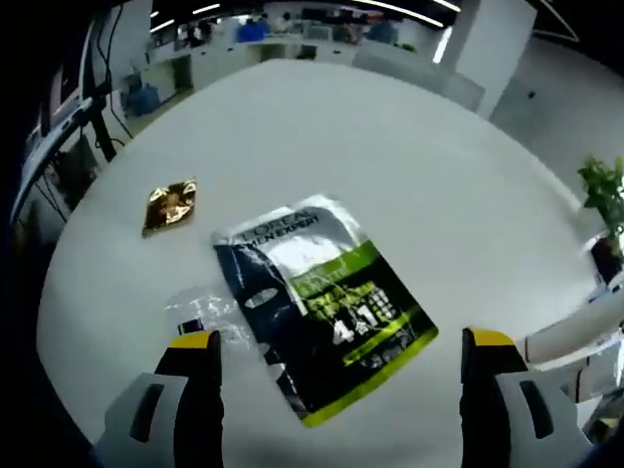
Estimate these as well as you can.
Going straight from the surface at (412, 269) to the dark-and-green sachet at (324, 300) covers 0.08 metres.
The distance from the surface at (180, 95) to the surface at (180, 118) is 3.20 metres.
The surface at (413, 374) lies at a distance from the surface at (334, 323) of about 0.07 metres.
distance from the surface at (415, 383) to the surface at (260, 165) is roughly 0.25 metres
